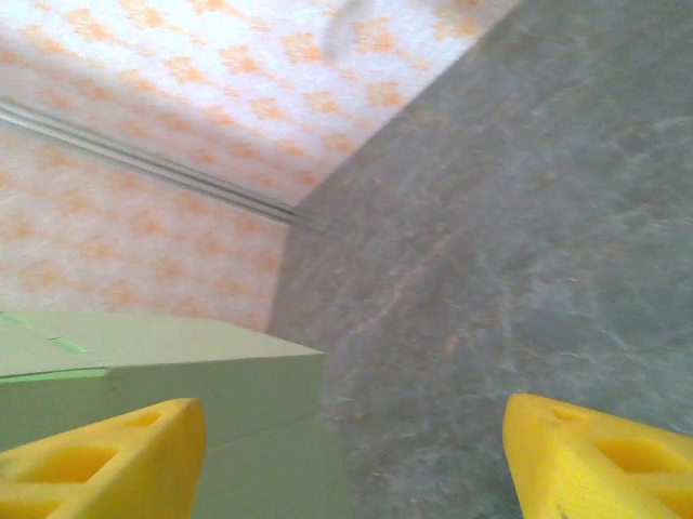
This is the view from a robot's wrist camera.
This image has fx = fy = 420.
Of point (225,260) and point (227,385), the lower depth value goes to point (227,385).
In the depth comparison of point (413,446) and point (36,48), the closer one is point (413,446).
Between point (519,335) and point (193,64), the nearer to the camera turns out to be point (519,335).
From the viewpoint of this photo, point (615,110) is 0.288 m away.
